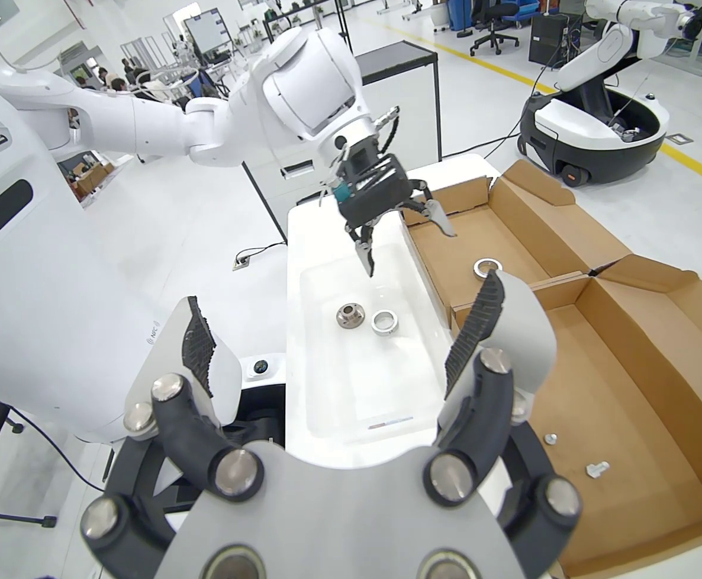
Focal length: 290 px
Prompt: Camera-to-point (625, 64) range? Round it.
Response: 1.2 metres

Prompt: Which has the larger distance to the camera, point (189, 293) or point (392, 434)?
Response: Point (189, 293)

Prompt: Give me the depth of point (199, 173). Round it.
Response: 3.3 metres

Prompt: Judging by depth only, is point (527, 142) nearer to the viewer than point (55, 272)?
Response: No

Prompt: Estimate depth: point (497, 96). Round it.
Response: 2.5 metres

